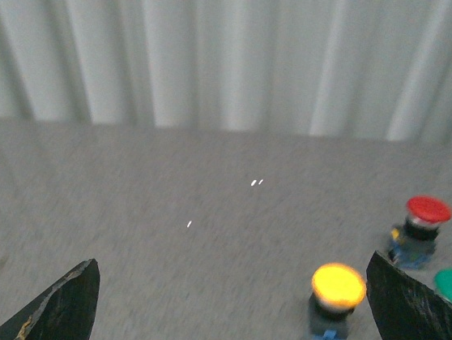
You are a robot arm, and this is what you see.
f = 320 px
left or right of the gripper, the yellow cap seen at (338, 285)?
right
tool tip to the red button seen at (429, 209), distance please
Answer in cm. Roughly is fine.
29 cm
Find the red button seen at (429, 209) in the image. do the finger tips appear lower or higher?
lower
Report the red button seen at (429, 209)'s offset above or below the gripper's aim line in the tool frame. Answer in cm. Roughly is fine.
9 cm down
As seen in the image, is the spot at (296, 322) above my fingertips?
no
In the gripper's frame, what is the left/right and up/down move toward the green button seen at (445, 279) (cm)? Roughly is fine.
18 cm right, then 11 cm down
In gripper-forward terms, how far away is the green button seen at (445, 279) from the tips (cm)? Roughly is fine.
10 cm
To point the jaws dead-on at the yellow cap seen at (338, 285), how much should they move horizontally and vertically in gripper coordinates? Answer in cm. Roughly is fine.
10 cm right, then 11 cm down
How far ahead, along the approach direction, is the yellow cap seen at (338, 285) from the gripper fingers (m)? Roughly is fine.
0.10 m
